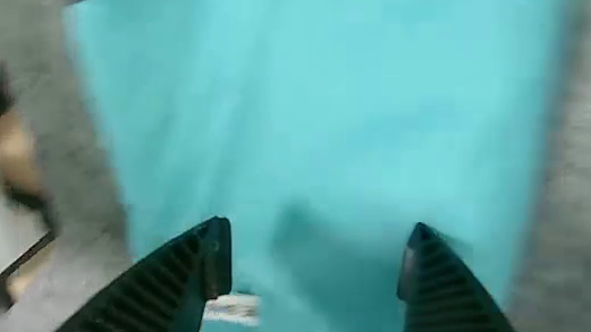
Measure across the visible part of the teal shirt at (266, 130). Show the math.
Real span ≈ 13.3 cm
Endpoints: (100, 130), (542, 130)
Span in the image = 542 - 100 = 442 px
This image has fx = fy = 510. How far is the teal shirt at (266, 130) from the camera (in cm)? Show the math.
Depth = focal length · real span / span in the image = 510 · 13.3 / 442 = 15.3 cm
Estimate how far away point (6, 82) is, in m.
0.177
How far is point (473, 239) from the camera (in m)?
0.149
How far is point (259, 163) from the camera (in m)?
0.161
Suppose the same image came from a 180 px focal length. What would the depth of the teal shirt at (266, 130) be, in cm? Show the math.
Depth = focal length · real span / span in the image = 180 · 13.3 / 442 = 5.4 cm
